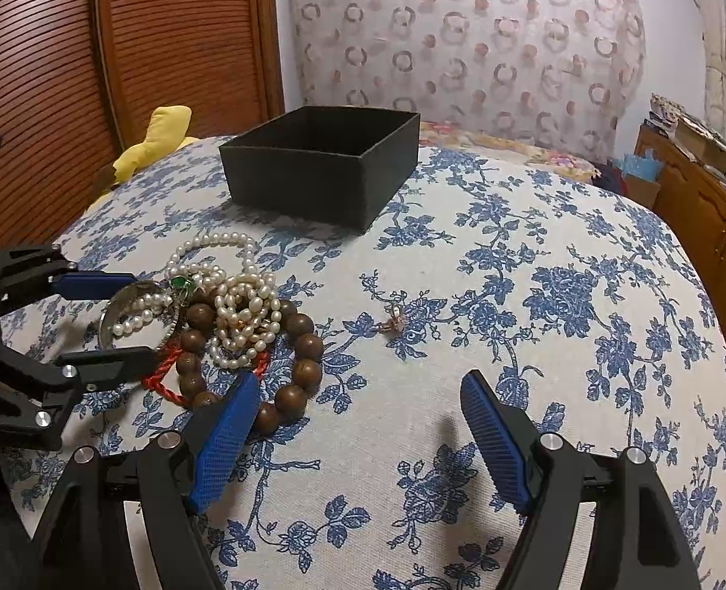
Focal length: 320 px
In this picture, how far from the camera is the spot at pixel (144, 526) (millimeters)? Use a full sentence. In camera coordinates, the spot at pixel (144, 526) has a depth of 87 millimeters.
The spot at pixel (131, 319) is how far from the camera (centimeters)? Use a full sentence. In camera coordinates, the spot at pixel (131, 319) has a depth of 17.1 centimeters.
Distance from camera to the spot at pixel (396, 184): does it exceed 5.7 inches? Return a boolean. true
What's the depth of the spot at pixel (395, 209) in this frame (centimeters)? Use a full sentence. Looking through the camera, the spot at pixel (395, 209) is about 24.4 centimeters away.
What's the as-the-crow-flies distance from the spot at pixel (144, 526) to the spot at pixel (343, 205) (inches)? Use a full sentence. The Euclidean distance from the spot at pixel (144, 526) to the spot at pixel (343, 205) measures 8.6 inches.
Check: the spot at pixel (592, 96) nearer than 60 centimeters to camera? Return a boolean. false
